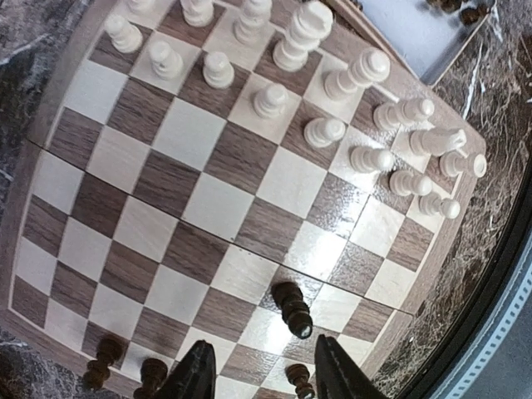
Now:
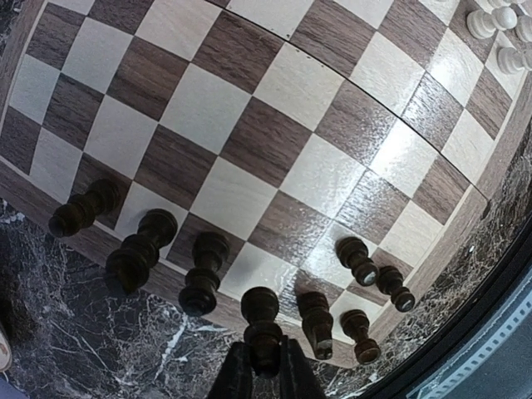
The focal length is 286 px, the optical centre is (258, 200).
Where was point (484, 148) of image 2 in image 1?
[405, 281]
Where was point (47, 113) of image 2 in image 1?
[52, 289]
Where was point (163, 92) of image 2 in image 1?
[143, 285]
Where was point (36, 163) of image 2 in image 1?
[49, 322]
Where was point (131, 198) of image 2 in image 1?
[131, 351]
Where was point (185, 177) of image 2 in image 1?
[169, 339]
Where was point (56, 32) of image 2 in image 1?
[45, 225]
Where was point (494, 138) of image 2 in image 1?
[415, 270]
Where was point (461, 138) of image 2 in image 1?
[383, 281]
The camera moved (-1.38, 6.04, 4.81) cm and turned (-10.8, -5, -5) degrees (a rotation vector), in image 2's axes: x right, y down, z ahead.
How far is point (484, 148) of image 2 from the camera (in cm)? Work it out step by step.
Match in image 1: (405, 281)
Lens distortion: too large to triangulate
Estimated depth ≈ 12.2 cm
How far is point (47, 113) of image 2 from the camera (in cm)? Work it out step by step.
Match in image 1: (52, 289)
Lens distortion: too large to triangulate
Estimated depth ≈ 11.2 cm
